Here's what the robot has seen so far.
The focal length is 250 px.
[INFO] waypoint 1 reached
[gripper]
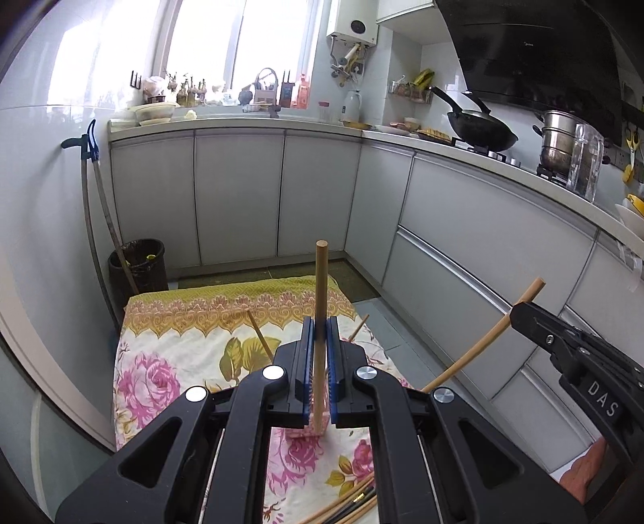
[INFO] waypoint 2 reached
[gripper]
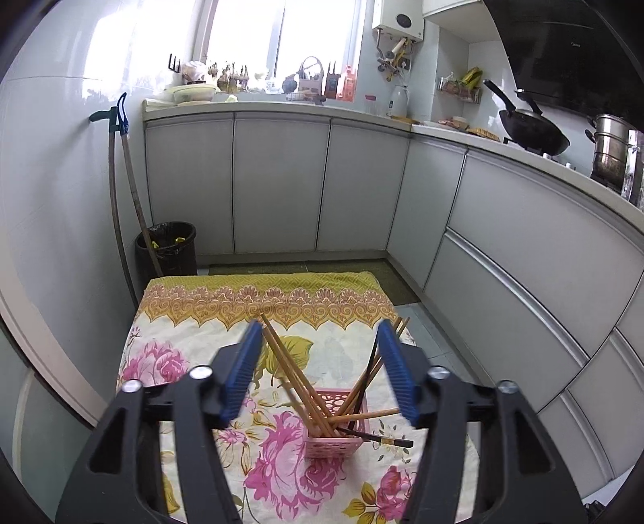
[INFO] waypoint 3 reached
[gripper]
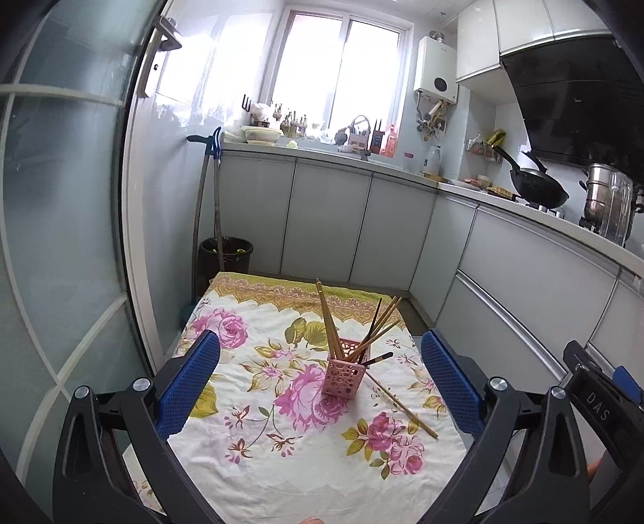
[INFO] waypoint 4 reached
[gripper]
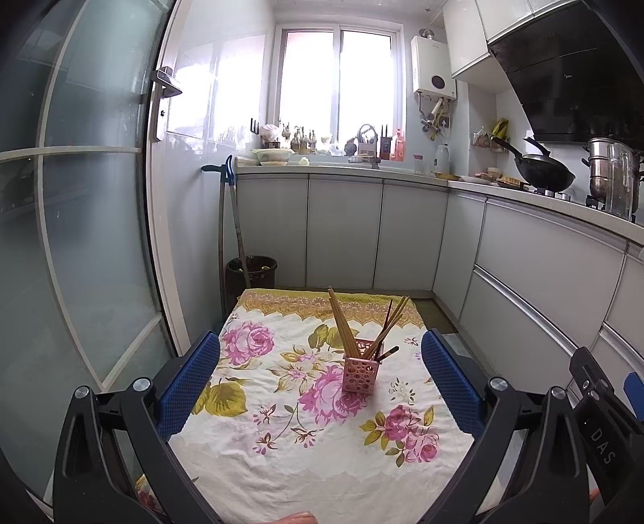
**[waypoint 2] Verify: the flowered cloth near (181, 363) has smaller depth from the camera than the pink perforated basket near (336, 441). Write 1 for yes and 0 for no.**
0

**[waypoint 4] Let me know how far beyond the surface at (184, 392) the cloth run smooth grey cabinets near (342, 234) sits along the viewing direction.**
The cloth run smooth grey cabinets near (342, 234) sits 129.6cm further back.

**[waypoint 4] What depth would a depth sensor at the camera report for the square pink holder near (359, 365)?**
The depth is 45.6cm.

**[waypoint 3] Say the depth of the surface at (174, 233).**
It's about 79.7cm away.

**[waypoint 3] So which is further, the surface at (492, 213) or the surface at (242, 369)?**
The surface at (492, 213) is deeper.

